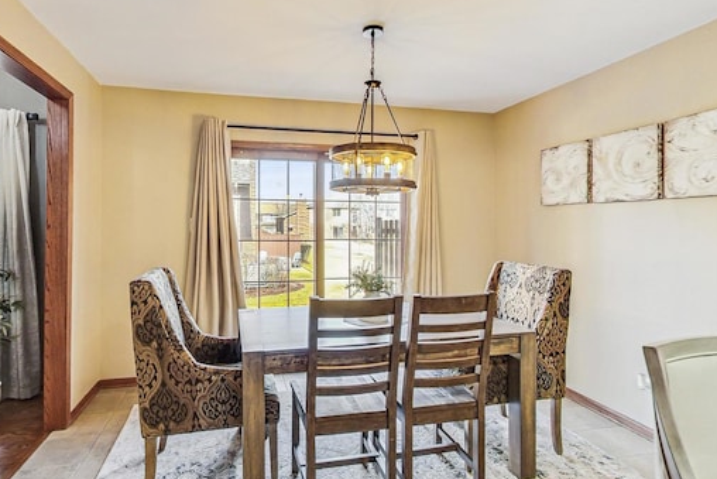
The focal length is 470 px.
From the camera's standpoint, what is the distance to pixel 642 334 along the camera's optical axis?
3.09 meters

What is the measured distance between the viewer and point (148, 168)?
3.98m

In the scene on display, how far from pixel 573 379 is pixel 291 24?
3.34 m

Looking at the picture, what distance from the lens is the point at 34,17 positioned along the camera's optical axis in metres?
2.66

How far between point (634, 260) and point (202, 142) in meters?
3.44

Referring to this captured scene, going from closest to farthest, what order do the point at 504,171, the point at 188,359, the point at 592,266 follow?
the point at 188,359
the point at 592,266
the point at 504,171

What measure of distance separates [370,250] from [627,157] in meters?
2.33

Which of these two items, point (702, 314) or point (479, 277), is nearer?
point (702, 314)

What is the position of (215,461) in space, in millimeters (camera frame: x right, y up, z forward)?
(-834, -1293, 2715)

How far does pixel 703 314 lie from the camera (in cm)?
269

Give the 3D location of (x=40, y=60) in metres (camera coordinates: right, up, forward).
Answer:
(-1.85, 1.04, 2.75)

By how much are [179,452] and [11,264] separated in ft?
6.52

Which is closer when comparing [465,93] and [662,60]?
[662,60]

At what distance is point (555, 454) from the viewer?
276 centimetres

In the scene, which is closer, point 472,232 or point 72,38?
point 72,38

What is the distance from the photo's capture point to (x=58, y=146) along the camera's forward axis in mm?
3156

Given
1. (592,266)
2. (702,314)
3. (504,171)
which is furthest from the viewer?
(504,171)

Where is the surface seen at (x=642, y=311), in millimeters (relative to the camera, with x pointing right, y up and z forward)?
(1894, -480, 3086)

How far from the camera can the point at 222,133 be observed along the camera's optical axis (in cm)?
403

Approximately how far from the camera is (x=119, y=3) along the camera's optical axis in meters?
2.49

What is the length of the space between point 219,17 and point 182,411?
2105 mm

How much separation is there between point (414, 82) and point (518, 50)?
35.8 inches

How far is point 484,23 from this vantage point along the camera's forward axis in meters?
2.70
